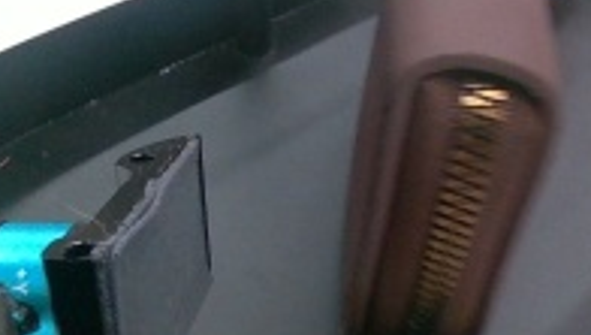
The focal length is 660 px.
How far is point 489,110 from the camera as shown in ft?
0.287

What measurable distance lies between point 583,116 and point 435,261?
127 mm

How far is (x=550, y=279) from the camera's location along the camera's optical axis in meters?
0.166

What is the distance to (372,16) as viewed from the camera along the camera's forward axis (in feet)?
0.793

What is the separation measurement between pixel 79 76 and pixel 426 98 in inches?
5.35

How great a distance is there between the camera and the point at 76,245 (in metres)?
0.076

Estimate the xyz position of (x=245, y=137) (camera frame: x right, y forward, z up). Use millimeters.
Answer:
(-15, 201, 9)

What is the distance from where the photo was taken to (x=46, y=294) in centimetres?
8.2

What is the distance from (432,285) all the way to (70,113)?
133 mm

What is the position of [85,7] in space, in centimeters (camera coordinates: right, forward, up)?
(-8.1, 26.3, 6.2)

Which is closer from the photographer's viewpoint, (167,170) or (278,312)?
(167,170)

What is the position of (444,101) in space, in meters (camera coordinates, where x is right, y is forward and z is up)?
(0.021, 0.088, 0.009)

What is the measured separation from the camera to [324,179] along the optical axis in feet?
0.624

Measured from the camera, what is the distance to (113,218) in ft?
0.266

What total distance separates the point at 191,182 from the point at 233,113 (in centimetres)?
10.7

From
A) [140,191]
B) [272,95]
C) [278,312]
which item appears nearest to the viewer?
[140,191]

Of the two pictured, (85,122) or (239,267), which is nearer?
(239,267)

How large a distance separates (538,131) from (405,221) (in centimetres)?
2.6

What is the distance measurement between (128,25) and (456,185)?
0.436 feet

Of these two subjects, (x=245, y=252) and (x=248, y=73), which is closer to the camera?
(x=245, y=252)

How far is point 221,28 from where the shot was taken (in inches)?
8.65

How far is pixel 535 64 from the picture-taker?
0.285 feet

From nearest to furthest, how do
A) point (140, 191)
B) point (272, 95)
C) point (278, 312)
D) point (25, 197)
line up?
point (140, 191) < point (278, 312) < point (25, 197) < point (272, 95)
